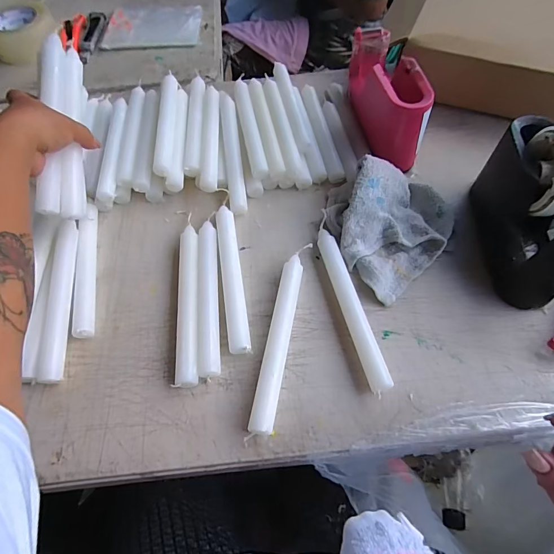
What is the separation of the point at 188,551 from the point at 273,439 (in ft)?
0.742

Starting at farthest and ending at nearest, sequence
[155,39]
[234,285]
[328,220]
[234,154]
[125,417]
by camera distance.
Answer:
[155,39]
[234,154]
[328,220]
[234,285]
[125,417]

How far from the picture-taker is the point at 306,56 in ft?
3.341

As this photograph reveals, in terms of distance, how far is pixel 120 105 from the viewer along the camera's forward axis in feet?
1.832

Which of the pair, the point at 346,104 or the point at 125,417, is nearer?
the point at 125,417

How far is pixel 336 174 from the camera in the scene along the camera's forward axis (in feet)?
1.645

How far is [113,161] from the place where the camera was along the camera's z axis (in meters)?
0.499

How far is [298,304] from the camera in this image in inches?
16.15

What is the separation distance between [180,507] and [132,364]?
0.749 ft

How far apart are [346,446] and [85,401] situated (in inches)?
10.30

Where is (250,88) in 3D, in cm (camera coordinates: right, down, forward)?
(-4.1, -28.8, 56.4)

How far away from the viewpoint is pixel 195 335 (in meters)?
0.382

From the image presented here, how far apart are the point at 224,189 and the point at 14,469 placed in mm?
371

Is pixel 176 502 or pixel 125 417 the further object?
pixel 176 502

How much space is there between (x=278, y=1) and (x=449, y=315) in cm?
106.8

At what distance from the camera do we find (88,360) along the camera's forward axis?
39.2 centimetres

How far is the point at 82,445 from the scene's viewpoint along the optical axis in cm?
35.2

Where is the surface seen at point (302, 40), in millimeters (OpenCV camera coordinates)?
(67, -630, 980)

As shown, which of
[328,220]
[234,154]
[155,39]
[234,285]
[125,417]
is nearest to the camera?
[125,417]

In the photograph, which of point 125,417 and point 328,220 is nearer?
point 125,417

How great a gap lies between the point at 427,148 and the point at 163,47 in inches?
20.53

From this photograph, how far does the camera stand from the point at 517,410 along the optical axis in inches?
13.59

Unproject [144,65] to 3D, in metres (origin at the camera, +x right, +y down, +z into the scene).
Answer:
(-0.239, -0.382, 0.664)
